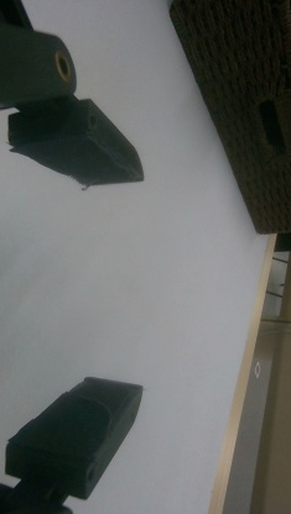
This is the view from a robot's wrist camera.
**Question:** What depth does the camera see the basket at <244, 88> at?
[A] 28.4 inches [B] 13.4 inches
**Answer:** B

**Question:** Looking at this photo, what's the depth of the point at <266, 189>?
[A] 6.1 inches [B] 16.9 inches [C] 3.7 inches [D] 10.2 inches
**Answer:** B

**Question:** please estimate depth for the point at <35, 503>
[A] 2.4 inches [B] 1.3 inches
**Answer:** A

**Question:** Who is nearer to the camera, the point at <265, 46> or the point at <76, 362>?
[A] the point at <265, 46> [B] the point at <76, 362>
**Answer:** B

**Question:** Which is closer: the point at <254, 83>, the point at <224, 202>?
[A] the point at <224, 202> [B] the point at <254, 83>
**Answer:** B

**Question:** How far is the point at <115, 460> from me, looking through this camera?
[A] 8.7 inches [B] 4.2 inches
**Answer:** A

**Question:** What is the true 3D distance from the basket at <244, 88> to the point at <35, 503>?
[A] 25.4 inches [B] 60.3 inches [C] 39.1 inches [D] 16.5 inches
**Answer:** D

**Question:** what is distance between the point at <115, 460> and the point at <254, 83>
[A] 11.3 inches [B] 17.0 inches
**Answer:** B

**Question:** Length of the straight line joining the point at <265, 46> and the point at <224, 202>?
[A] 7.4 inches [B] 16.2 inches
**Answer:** A

